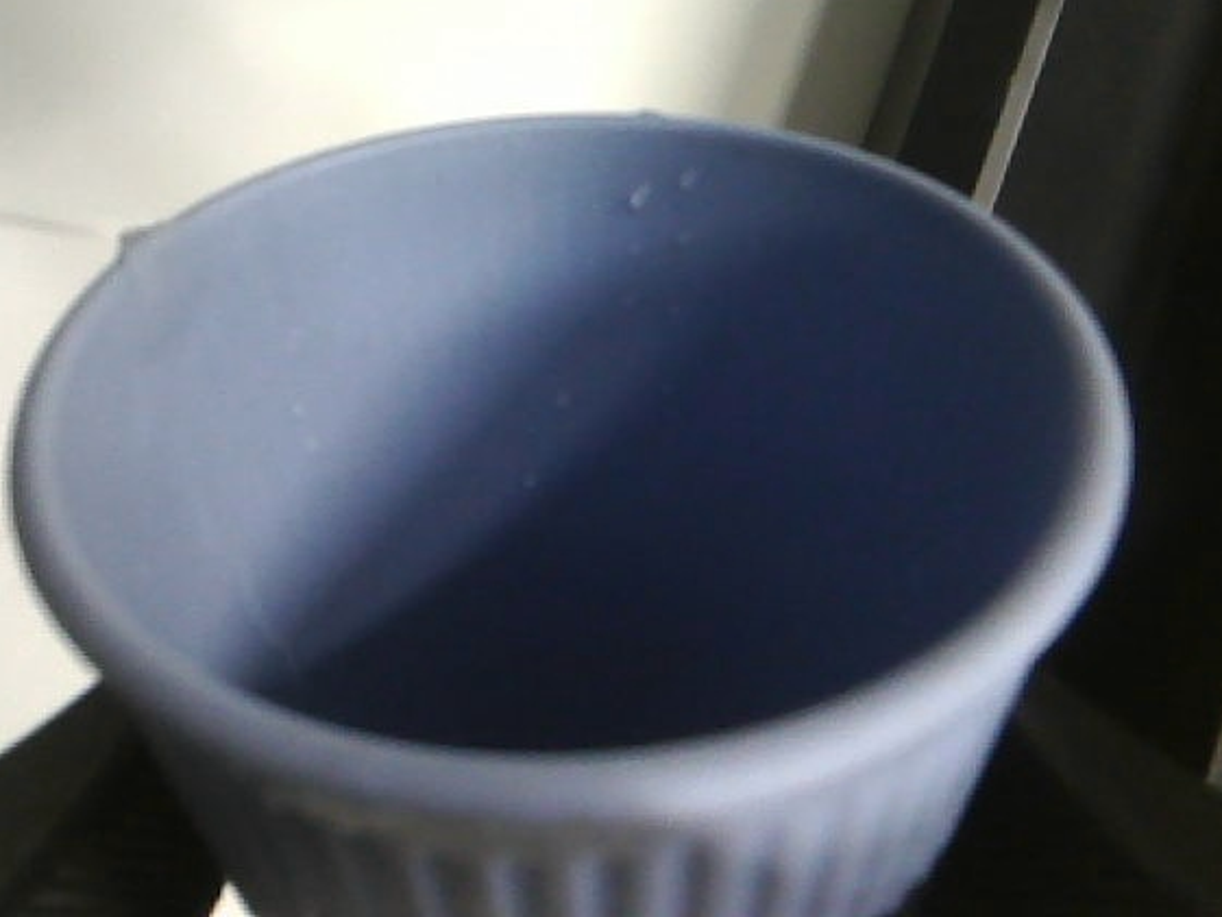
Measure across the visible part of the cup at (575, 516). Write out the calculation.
Actual size ≈ 7.4 cm
Endpoints: (16, 516), (1118, 516)
Apparent size = 1118 − 16 = 1102 px
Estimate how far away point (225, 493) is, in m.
0.103
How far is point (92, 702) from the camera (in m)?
0.083
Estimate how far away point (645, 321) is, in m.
0.137
